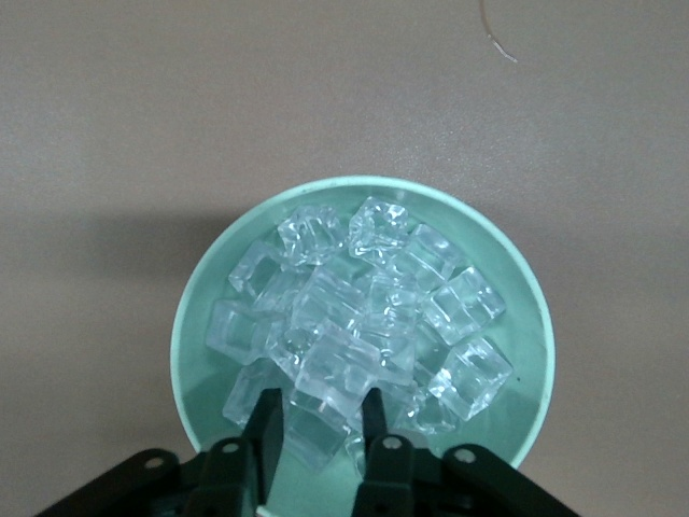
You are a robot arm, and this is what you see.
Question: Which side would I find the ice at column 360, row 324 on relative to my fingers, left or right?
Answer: It's right for the ice at column 360, row 324.

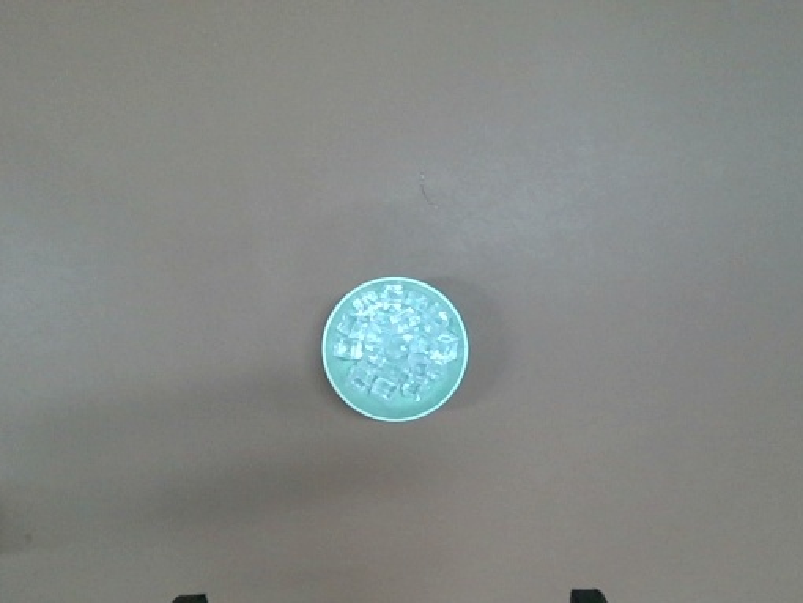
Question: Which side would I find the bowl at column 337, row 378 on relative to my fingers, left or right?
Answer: It's left for the bowl at column 337, row 378.

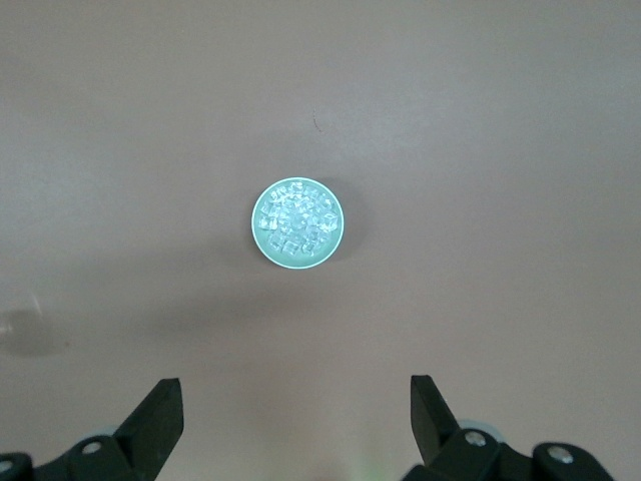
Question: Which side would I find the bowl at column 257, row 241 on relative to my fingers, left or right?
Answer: It's left for the bowl at column 257, row 241.

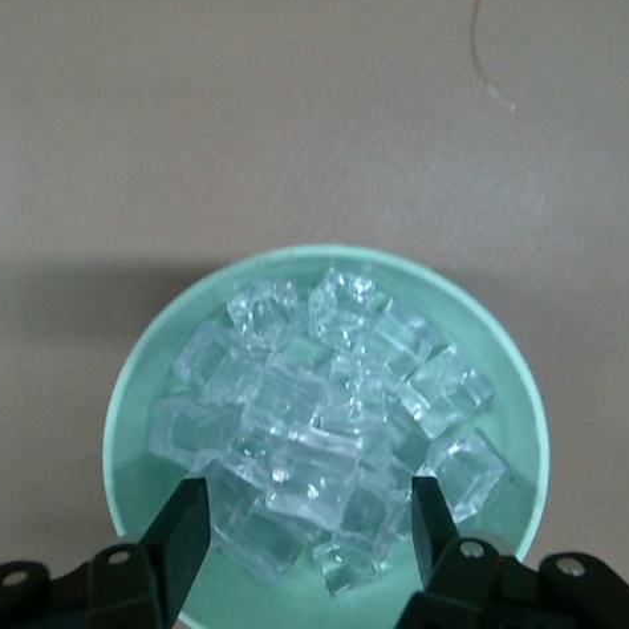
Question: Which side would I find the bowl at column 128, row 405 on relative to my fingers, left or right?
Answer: It's left for the bowl at column 128, row 405.

